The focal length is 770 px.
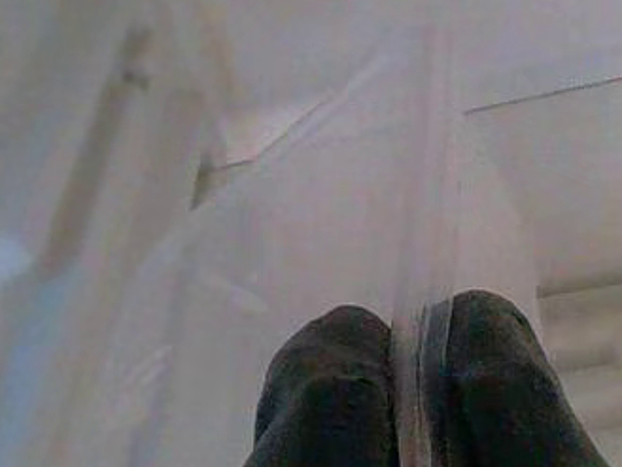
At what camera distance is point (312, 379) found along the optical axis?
7.4cm

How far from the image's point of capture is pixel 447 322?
0.090 meters

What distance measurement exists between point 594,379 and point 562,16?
6.28 inches

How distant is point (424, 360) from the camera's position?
84mm

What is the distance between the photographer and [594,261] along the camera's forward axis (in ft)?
1.107

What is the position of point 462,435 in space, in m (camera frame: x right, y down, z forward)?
(0.014, 0.019, 0.069)

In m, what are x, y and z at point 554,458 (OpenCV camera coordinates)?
(0.021, 0.019, 0.063)

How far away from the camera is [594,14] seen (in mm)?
267

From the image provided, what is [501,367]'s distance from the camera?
2.91 inches

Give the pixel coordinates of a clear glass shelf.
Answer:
(424, 212)

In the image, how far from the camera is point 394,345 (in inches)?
3.45

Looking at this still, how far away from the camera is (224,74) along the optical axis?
273mm
